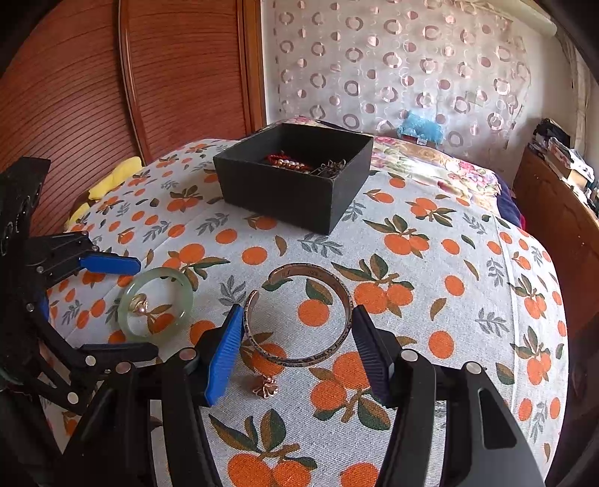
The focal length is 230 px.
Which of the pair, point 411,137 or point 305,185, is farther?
point 411,137

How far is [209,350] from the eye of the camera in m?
0.08

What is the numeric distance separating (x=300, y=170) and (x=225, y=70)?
112.5 centimetres

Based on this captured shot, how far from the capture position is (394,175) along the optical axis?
276 millimetres

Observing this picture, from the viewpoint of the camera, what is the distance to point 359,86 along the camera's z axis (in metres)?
1.53

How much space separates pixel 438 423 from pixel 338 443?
0.06m

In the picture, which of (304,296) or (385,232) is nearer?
(304,296)

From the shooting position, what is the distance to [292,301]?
15.8 centimetres

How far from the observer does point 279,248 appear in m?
0.19

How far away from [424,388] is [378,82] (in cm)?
209.8

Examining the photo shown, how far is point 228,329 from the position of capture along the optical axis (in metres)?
0.09

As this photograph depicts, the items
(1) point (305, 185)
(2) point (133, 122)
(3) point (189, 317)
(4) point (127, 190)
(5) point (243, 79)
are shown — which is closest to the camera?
(3) point (189, 317)

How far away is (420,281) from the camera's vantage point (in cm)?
16.4

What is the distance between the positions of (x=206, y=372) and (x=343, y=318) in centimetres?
10.0

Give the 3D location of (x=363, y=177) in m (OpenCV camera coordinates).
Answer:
(0.075, -0.086, 0.248)

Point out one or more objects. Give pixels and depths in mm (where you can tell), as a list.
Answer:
- black box (295,195): 185 mm
- copper cuff bracelet (334,285)
- wooden wardrobe door (168,75): 638 mm
- bangle (129,300)
- patterned curtain (392,67): 1292 mm
- small rose-gold earring (264,388): 113 mm

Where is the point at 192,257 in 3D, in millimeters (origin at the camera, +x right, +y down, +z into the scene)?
(-93, 5, 190)

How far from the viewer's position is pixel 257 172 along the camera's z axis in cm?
18.9
